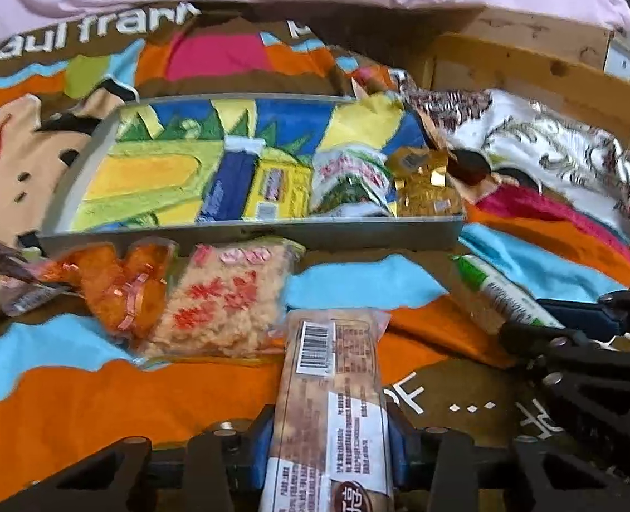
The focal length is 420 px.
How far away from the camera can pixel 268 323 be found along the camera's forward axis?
222 mm

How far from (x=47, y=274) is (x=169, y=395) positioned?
0.369ft

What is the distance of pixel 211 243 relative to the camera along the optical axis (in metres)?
0.30

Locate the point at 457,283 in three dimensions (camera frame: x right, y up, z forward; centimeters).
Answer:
(9.8, -1.8, 27.3)

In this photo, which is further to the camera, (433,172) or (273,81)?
(273,81)

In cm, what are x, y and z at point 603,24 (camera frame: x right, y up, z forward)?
(53.3, 47.3, 55.2)

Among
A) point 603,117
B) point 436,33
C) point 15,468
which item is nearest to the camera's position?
point 15,468

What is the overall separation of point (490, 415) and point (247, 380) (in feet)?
0.39

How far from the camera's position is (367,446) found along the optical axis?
110 mm

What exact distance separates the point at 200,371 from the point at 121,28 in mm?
562

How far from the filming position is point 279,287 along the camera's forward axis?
0.24 meters

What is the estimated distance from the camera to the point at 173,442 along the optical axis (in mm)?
160

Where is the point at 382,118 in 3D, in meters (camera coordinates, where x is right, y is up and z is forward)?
(0.080, 0.169, 0.479)

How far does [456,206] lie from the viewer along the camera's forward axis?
0.32 m

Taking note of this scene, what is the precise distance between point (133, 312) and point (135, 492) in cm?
16.2

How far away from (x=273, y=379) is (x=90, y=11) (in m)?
0.67

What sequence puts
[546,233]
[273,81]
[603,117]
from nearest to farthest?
[546,233]
[603,117]
[273,81]

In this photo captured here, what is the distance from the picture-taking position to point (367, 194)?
0.34 m

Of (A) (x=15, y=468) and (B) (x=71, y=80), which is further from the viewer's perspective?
(B) (x=71, y=80)

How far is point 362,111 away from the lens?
487 millimetres

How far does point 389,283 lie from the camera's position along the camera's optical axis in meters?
0.27

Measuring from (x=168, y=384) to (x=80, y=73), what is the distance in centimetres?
46.9

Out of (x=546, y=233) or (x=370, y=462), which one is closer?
(x=370, y=462)
